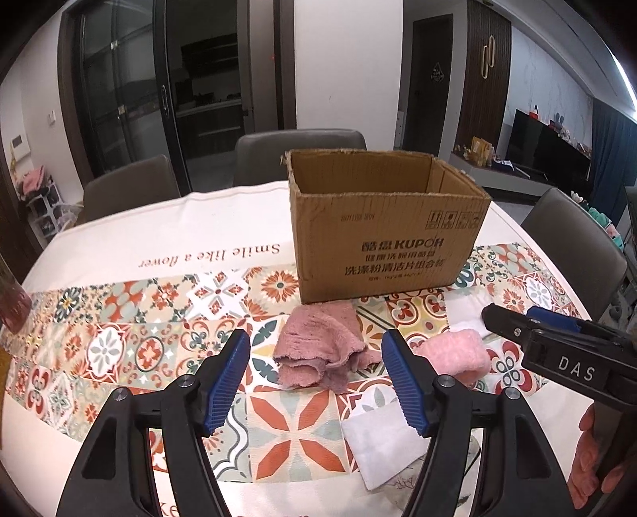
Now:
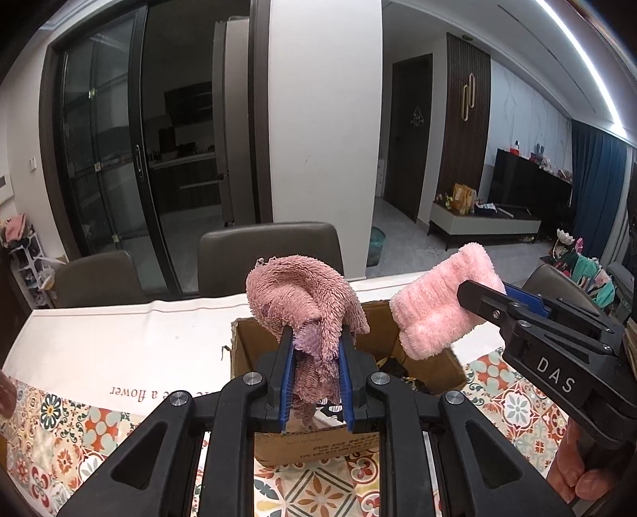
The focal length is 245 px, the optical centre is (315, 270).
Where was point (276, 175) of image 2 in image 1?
[301, 108]
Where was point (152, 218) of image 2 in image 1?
[177, 155]
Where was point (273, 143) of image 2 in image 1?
[298, 80]
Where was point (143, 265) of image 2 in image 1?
hidden
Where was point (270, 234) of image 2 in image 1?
[303, 136]
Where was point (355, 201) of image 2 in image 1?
[376, 137]
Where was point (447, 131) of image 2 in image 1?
[466, 86]
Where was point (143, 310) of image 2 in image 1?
[178, 202]
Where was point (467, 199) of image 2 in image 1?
[484, 152]
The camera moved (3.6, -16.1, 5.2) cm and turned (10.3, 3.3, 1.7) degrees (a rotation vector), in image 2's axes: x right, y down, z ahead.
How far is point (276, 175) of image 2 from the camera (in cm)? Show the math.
In image 1: (301, 108)
Lens distortion: too large to triangulate
Depth by eye ≈ 117.4 cm
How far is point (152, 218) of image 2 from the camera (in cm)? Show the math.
In image 1: (177, 155)
Lens distortion: too large to triangulate
Depth by eye ≈ 120.9 cm
